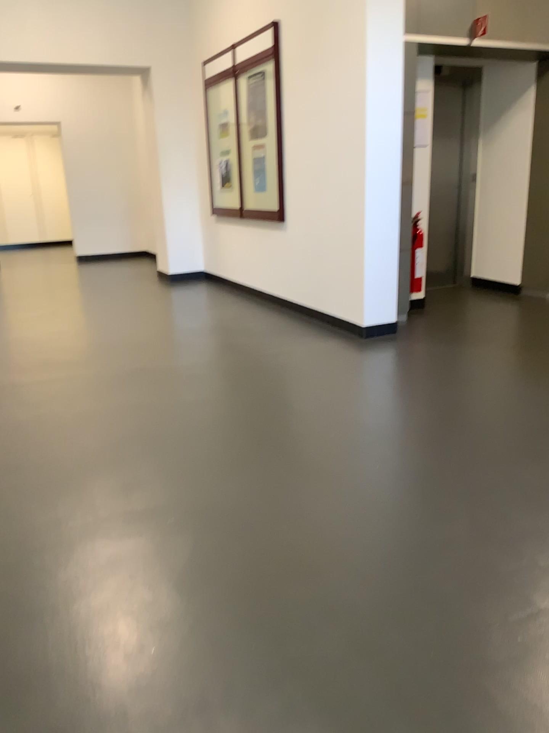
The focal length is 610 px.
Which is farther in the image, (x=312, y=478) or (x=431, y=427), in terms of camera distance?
(x=431, y=427)

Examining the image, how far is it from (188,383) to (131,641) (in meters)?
2.17

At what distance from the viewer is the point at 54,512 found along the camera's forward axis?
2297 millimetres

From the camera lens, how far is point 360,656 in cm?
155

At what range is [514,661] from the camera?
4.95ft

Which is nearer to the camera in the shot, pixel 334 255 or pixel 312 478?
pixel 312 478

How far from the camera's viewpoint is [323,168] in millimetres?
4680

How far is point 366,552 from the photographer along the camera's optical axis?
1974 mm

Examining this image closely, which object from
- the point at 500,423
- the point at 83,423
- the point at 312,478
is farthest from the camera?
the point at 83,423

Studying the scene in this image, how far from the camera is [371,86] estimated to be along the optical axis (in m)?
4.11

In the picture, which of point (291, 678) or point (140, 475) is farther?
point (140, 475)

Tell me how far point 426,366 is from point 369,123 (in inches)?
67.3

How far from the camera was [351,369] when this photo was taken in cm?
387

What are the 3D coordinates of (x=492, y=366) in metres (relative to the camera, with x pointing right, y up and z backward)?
(1.37, -0.05, -3.82)

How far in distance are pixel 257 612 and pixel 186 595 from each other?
0.23 m

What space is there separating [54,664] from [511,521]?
59.5 inches

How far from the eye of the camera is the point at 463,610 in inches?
66.7

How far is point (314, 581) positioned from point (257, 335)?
305 centimetres

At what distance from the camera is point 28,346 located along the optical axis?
4.67m

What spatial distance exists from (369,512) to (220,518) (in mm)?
541

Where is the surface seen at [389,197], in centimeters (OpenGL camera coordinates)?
(84, 117, -443)

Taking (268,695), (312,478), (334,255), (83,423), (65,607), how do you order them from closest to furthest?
1. (268,695)
2. (65,607)
3. (312,478)
4. (83,423)
5. (334,255)

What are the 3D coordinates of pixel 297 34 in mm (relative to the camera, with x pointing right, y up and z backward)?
(185, 2487, -4688)
